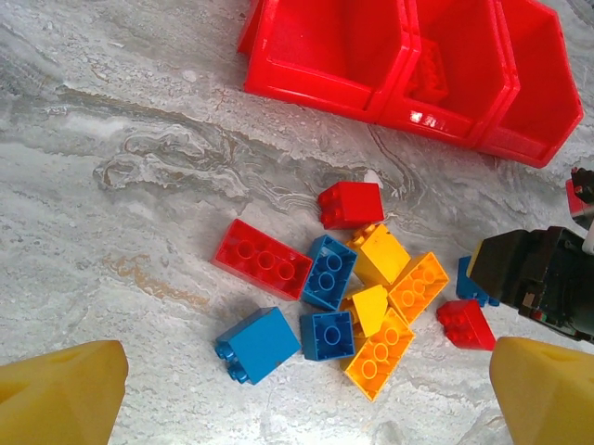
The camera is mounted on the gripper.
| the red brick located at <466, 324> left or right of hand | right |
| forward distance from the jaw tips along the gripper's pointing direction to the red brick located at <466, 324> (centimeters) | 18 |
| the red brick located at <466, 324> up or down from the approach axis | down |
